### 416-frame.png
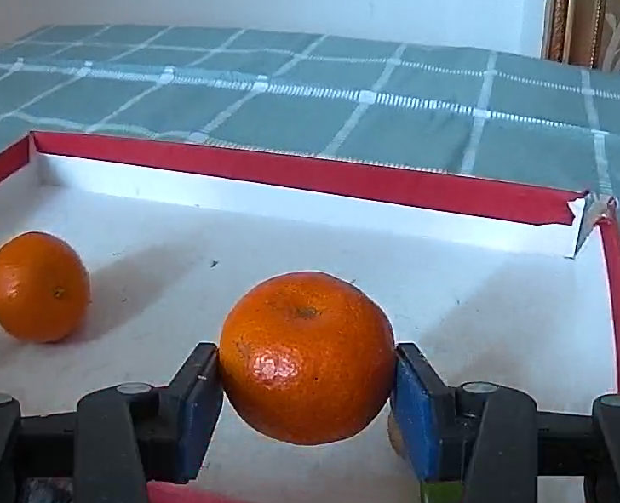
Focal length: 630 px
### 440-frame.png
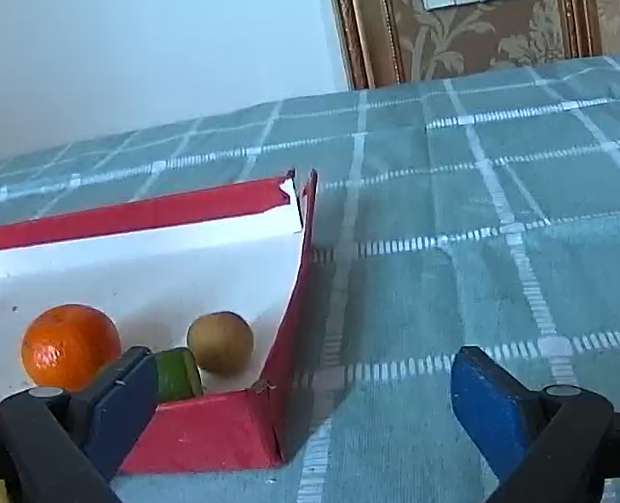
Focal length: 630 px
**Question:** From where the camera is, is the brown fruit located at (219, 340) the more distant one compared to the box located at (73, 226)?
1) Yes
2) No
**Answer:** 2

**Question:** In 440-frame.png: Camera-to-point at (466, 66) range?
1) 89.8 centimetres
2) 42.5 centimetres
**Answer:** 1

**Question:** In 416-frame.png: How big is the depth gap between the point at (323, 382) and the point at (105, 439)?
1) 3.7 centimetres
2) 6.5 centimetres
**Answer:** 1

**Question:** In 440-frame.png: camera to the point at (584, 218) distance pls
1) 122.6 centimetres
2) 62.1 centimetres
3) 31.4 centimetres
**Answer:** 3

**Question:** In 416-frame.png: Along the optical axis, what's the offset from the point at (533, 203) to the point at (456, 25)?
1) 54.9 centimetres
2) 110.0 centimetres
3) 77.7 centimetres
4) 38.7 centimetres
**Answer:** 1

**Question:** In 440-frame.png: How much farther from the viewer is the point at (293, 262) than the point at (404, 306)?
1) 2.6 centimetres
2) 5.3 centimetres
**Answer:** 2

